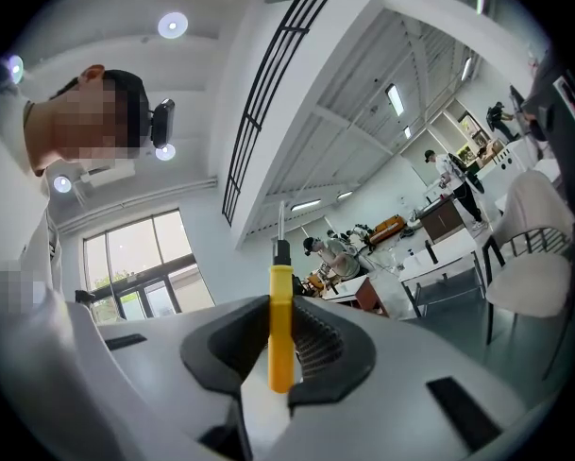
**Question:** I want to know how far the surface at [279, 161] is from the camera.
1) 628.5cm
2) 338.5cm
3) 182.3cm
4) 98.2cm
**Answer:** 3) 182.3cm

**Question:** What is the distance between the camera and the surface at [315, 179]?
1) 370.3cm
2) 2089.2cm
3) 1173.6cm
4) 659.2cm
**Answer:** 1) 370.3cm

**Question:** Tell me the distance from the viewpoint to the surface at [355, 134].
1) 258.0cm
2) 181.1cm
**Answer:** 1) 258.0cm

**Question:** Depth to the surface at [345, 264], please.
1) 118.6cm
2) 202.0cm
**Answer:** 2) 202.0cm

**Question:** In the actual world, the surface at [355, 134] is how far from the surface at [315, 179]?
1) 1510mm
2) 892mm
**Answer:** 1) 1510mm

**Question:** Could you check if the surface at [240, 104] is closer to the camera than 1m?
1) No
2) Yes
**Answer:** 1) No

